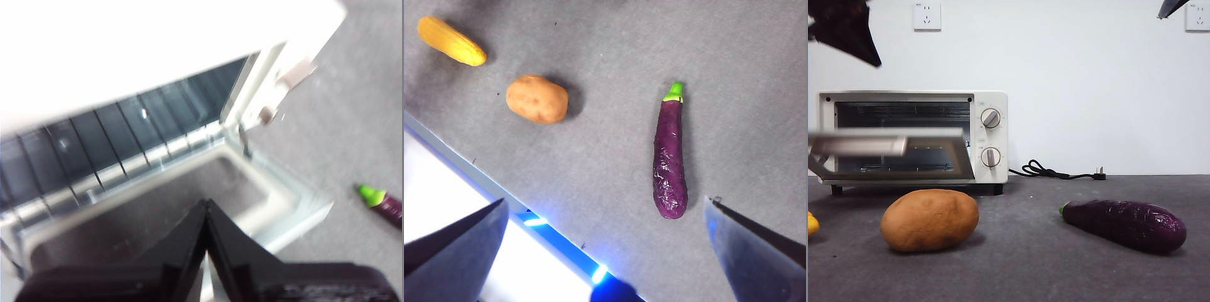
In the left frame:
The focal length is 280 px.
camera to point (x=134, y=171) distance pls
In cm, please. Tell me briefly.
Measured from the camera, point (x=134, y=171) is 32.4cm away.

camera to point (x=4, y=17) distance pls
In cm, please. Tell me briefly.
Measured from the camera, point (x=4, y=17) is 17.5cm away.

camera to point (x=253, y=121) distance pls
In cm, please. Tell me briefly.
Measured from the camera, point (x=253, y=121) is 37.0cm away.

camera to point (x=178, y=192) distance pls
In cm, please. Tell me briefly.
Measured from the camera, point (x=178, y=192) is 36.7cm away.

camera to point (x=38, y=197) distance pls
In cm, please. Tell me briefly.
Measured from the camera, point (x=38, y=197) is 29.3cm away.

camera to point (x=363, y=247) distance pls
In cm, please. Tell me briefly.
Measured from the camera, point (x=363, y=247) is 38.7cm away.

